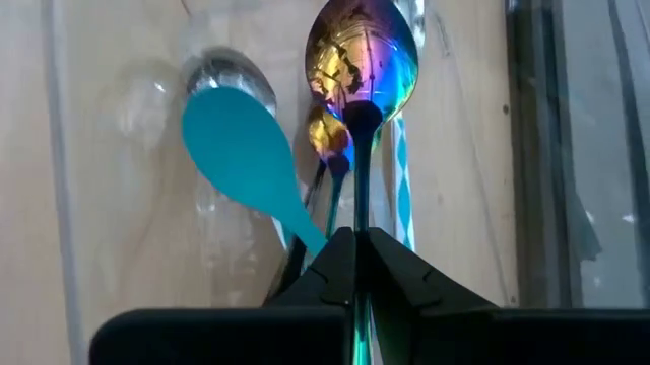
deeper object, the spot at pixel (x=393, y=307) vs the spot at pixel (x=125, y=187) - the spot at pixel (x=125, y=187)
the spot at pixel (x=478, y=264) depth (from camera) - 17 cm
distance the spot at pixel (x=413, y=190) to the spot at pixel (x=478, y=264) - 5 cm
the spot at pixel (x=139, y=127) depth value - 16 cm
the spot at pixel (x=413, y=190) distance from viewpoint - 17 cm
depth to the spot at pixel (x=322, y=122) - 15 cm
